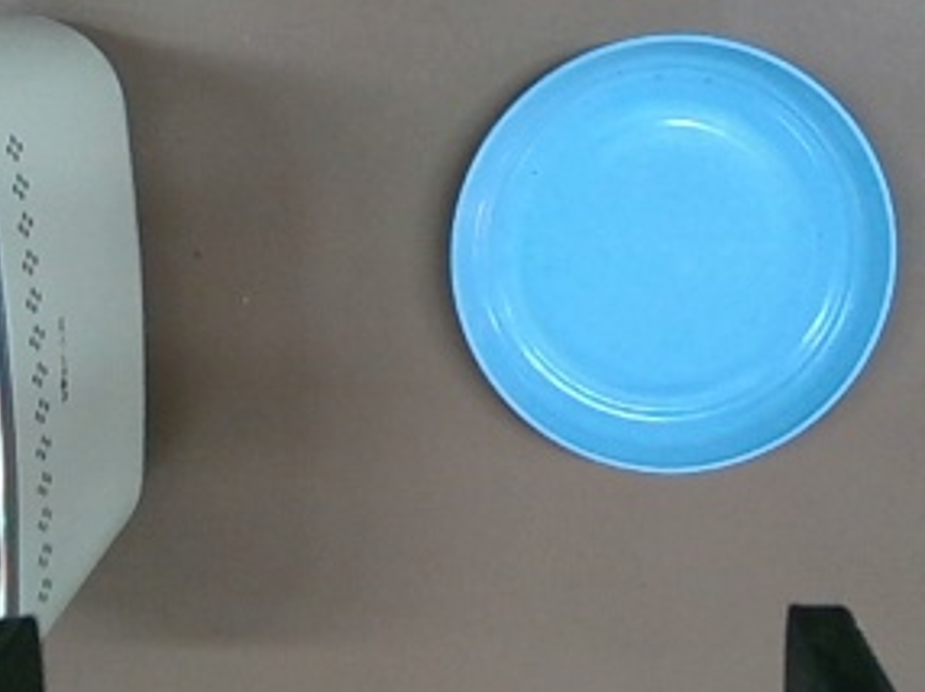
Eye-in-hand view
**To find the blue plate at (x=674, y=215) in a copy of this photo rotated 180 degrees, should you look on the left or right?**
left

**Should a rope on the blue plate at (x=674, y=215) be pulled leftwards to centre it in the frame?**
yes

